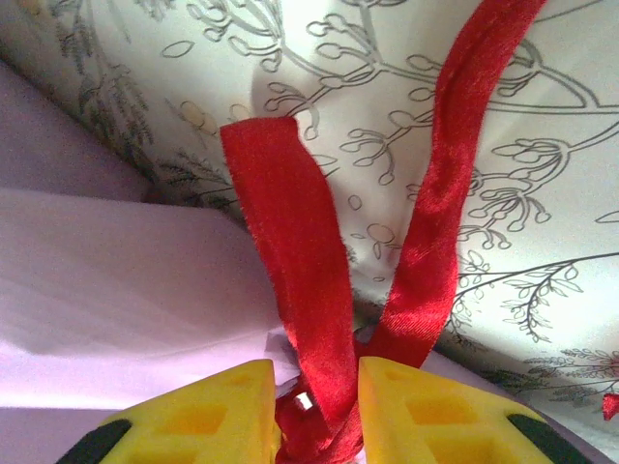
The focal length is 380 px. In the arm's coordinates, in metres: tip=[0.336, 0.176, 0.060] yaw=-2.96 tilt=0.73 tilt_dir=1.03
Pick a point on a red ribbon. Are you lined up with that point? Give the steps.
Red ribbon: pixel (282, 188)
Where the gripper would land if lowered straight down: (325, 360)
Gap right in the image ~ -0.024 m
Gap up in the image ~ 0.030 m
Image right, in the arm's axes = (cos(yaw), sin(yaw)) = (cos(-2.96), sin(-2.96)) = (-0.984, -0.181)
Image up, in the arm's axes = (-sin(yaw), cos(yaw)) = (0.181, -0.984)
Move = gap right * image right + gap up * image up = -0.024 * (-0.984, -0.181) + 0.030 * (0.181, -0.984) = (0.029, -0.025) m
Goal = tip + move = (0.336, 0.176) + (0.029, -0.025) = (0.365, 0.151) m
Distance to move = sqrt(0.029**2 + (-0.025)**2) = 0.038 m
Lined up (within 0.02 m)? 0.038 >= 0.02, so no
